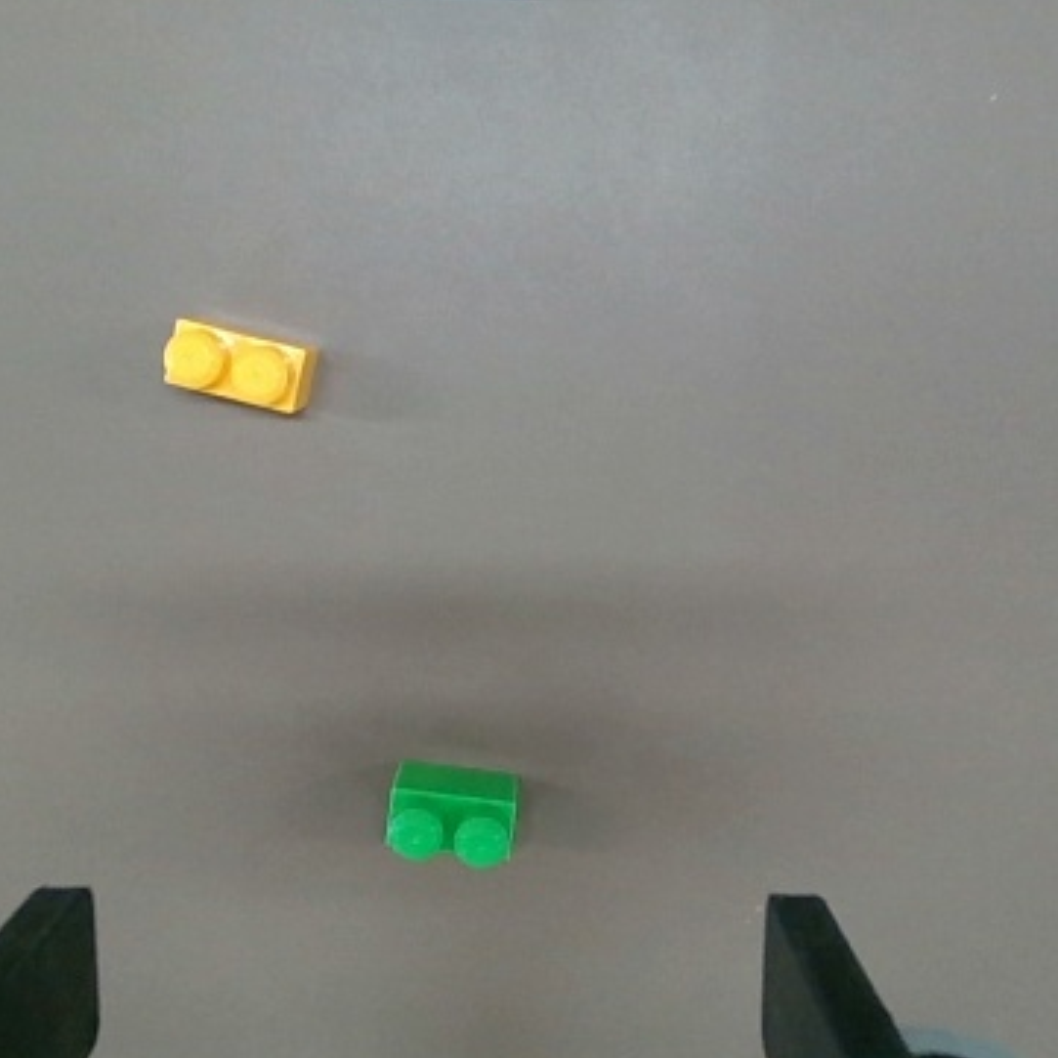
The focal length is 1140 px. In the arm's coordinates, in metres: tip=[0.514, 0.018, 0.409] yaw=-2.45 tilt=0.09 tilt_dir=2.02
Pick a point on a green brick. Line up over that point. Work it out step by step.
Green brick: at (444, 807)
Spot straight below the gripper: (504, 472)
Error right in the picture ≈ -0.032 m
Error up in the picture ≈ -0.159 m
Picture right, in the arm's axes = (cos(yaw), sin(yaw)) = (cos(-2.45), sin(-2.45)) = (-0.770, -0.638)
Picture up, in the arm's axes = (-sin(yaw), cos(yaw)) = (0.638, -0.770)
Move = error right · picture right + error up · picture up = -0.032 · (-0.770, -0.638) + (-0.159) · (0.638, -0.770) = (-0.077, 0.143) m
Goal = tip + move = (0.514, 0.018) + (-0.077, 0.143) = (0.437, 0.161) m
Length of the move = √((-0.077)² + 0.143²) = 0.162 m
Lined up already (within 0.02 m)? 0.162 ≥ 0.02, so no
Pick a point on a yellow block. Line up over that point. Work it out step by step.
Yellow block: at (221, 361)
Spot straight below the gripper: (504, 472)
Error right in the picture ≈ -0.127 m
Error up in the picture ≈ 0.061 m
Picture right, in the arm's axes = (cos(yaw), sin(yaw)) = (cos(-2.45), sin(-2.45)) = (-0.770, -0.638)
Picture up, in the arm's axes = (-sin(yaw), cos(yaw)) = (0.638, -0.770)
Move = error right · picture right + error up · picture up = -0.127 · (-0.770, -0.638) + 0.061 · (0.638, -0.770) = (0.137, 0.034) m
Goal = tip + move = (0.514, 0.018) + (0.137, 0.034) = (0.651, 0.052) m
Length of the move = √(0.137² + 0.034²) = 0.141 m
Lined up already (within 0.02 m)? 0.141 ≥ 0.02, so no
